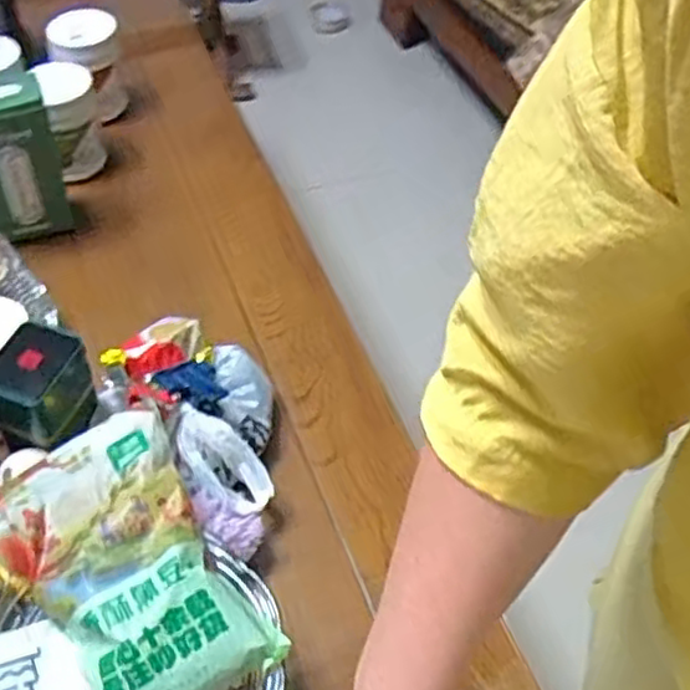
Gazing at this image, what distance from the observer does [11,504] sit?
2.046 feet

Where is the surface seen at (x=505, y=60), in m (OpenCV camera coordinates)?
(0.323, -0.585, 1.828)

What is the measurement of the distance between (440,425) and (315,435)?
0.452 metres

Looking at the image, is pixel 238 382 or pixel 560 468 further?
pixel 238 382

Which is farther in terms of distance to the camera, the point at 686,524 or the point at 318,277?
the point at 318,277

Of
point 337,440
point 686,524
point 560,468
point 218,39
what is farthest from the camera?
point 218,39

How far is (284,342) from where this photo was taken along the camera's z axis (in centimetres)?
91.0

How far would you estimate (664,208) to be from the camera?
10.10 inches

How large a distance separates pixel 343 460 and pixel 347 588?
0.442 ft

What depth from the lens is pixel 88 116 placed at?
1.030m

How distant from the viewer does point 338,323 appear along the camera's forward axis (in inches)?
37.57

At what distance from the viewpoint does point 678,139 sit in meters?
0.227

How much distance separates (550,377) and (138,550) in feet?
1.290

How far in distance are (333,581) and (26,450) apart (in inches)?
11.80

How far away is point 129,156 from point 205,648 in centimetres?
78.0

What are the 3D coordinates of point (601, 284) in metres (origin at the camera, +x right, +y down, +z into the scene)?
(0.081, -0.018, 0.278)

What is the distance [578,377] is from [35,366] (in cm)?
49.5

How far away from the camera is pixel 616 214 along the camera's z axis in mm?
265

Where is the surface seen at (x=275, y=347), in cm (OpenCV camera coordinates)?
(-8.0, 0.5, 90.1)

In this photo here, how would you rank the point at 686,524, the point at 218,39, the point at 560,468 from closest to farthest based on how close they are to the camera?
the point at 560,468 < the point at 686,524 < the point at 218,39

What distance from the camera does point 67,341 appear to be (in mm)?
686

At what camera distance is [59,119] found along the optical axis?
3.250 feet

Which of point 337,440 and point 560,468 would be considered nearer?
point 560,468
